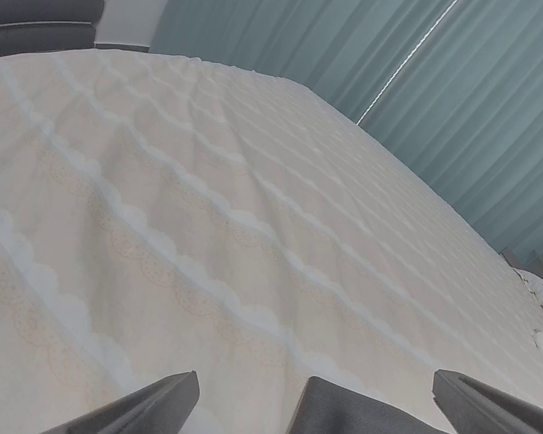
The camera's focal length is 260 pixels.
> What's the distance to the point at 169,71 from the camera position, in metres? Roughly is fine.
0.42
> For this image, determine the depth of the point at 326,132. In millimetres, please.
659
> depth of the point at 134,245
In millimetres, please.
156
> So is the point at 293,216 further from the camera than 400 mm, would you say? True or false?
false
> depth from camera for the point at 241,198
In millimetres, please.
246
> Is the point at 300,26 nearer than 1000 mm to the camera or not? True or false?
false
